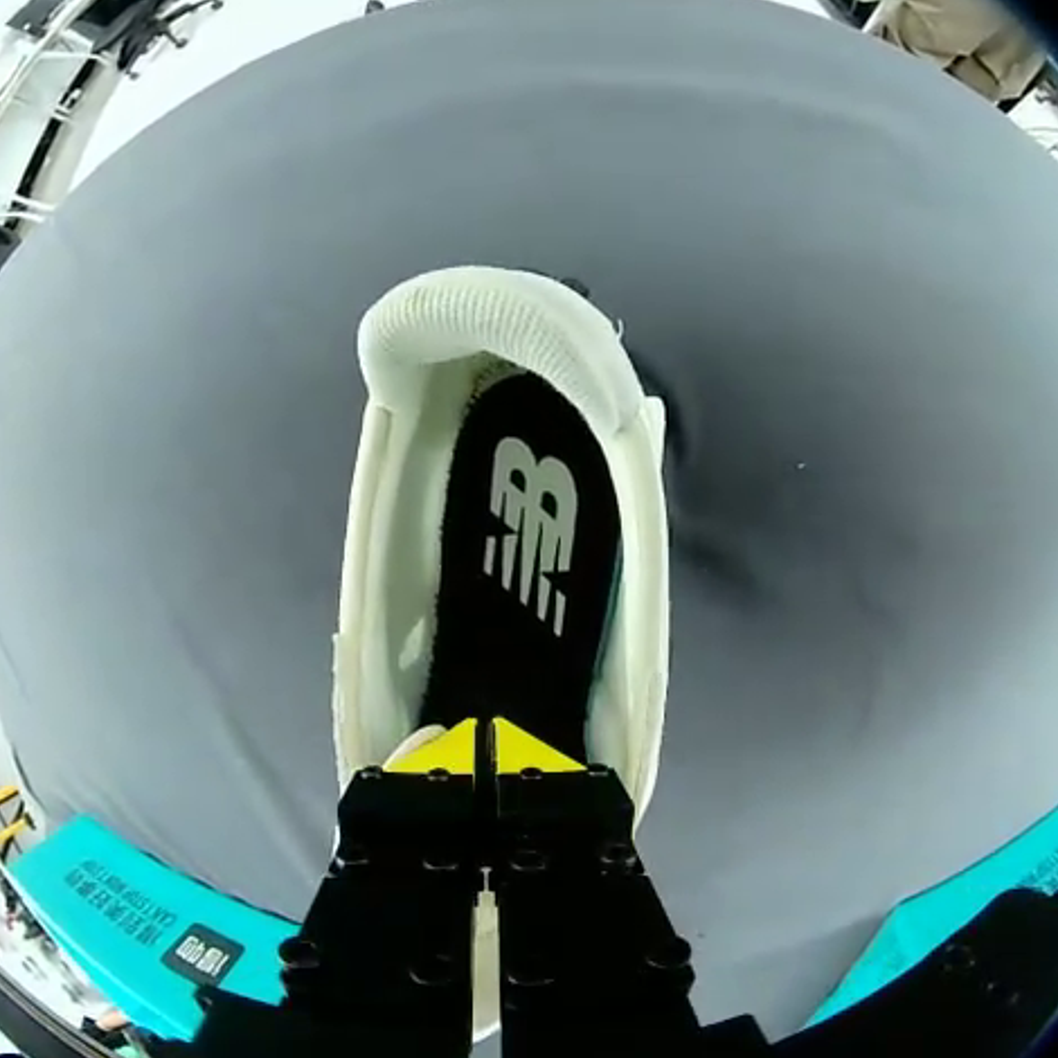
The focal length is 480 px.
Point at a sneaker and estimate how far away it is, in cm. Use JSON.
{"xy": [503, 572], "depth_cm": 14.1}
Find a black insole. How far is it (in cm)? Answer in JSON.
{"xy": [532, 518], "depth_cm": 14.1}
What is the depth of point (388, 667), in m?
0.12
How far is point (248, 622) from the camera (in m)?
0.22
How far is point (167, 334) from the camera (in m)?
0.21
